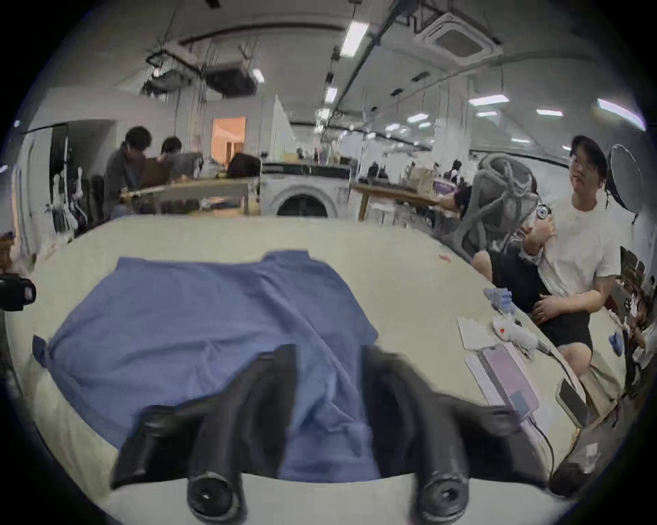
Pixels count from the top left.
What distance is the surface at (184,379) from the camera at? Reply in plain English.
The depth is 0.177 m.
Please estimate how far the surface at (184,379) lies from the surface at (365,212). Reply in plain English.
Just about 1.361 m.
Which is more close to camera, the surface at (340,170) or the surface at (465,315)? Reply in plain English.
The surface at (465,315) is in front.
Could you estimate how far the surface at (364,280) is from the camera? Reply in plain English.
It's roughly 0.473 m from the lens.
